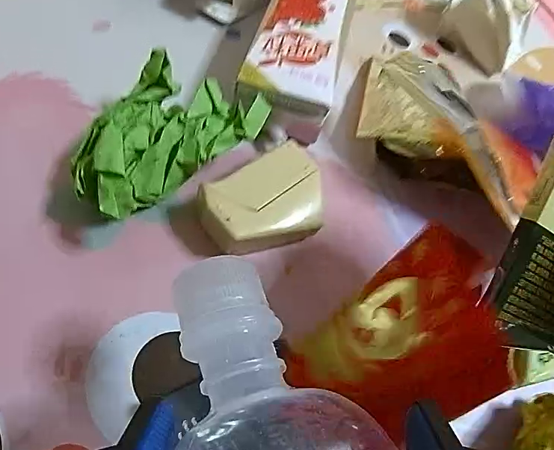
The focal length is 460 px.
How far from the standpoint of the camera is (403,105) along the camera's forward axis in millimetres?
244

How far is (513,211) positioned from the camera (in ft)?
0.70

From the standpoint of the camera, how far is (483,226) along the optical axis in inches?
10.06

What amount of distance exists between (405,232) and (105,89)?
7.38 inches

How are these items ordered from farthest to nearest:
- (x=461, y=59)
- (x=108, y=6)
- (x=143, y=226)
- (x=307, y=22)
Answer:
(x=461, y=59) → (x=108, y=6) → (x=307, y=22) → (x=143, y=226)

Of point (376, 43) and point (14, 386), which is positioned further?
point (376, 43)

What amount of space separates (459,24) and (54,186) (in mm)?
297

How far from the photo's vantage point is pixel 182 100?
251 millimetres

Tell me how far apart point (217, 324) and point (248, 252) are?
75 millimetres

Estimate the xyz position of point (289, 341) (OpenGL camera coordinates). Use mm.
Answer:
(6, -52, -203)

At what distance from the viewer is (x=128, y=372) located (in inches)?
7.24

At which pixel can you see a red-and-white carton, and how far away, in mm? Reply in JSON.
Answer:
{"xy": [299, 37], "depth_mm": 235}

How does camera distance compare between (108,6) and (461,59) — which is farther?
(461,59)

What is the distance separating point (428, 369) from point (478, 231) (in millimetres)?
129

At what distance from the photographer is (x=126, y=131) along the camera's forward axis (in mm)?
191

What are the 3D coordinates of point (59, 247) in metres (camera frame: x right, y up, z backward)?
(-0.103, -0.008, -0.201)

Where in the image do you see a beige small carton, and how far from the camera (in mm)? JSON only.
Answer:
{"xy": [262, 202], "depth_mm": 206}

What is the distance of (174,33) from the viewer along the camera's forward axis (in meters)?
0.27

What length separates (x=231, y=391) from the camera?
126 mm

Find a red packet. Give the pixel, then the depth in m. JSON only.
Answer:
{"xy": [411, 336], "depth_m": 0.156}
